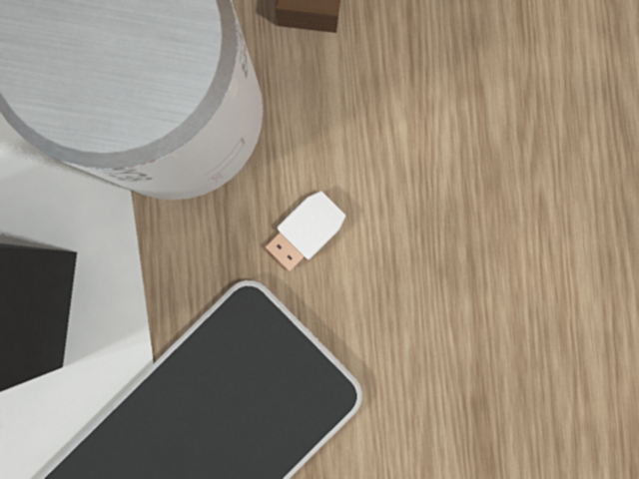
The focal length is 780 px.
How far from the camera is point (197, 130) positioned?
0.221 metres

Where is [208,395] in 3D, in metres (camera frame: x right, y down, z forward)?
(-0.045, 0.064, 0.316)

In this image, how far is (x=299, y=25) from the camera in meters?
0.325

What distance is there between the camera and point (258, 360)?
317 millimetres

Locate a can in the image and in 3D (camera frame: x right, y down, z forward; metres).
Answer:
[133,90], at (-0.052, -0.042, 0.218)

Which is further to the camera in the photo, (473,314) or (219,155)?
(473,314)

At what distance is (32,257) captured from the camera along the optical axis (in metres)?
0.275

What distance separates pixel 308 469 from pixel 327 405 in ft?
0.100

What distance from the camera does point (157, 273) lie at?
32.7 cm

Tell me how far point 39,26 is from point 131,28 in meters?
0.026

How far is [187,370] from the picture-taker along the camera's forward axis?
1.038 ft

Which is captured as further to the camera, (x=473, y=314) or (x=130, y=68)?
(x=473, y=314)

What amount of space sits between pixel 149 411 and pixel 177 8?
169 mm

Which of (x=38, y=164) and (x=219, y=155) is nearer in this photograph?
(x=219, y=155)

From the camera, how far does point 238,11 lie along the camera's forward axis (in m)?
0.331

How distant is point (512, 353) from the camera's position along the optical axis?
1.069 ft

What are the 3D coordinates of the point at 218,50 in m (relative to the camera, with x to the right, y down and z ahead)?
(-0.028, -0.053, 0.218)

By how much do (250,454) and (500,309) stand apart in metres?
0.120
